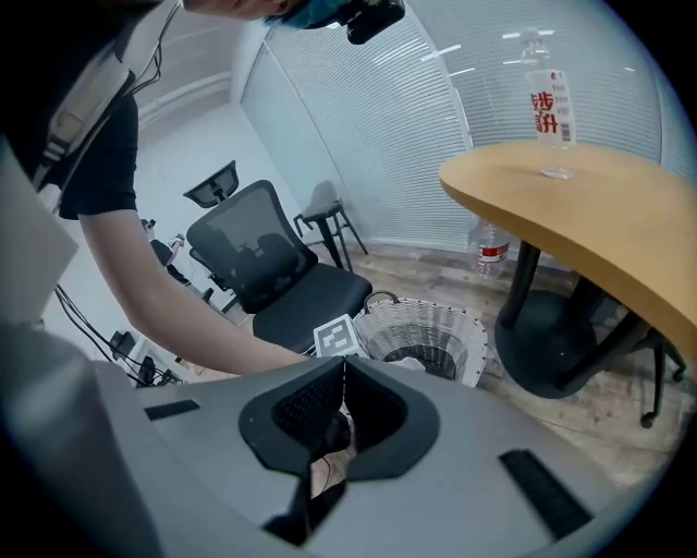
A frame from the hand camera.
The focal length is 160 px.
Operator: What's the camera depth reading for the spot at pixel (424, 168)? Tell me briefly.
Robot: 0.905 metres or so.
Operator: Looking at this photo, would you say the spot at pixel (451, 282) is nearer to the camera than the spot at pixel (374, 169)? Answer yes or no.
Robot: Yes.
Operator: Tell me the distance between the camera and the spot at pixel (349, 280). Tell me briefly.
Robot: Close to 0.639 metres.
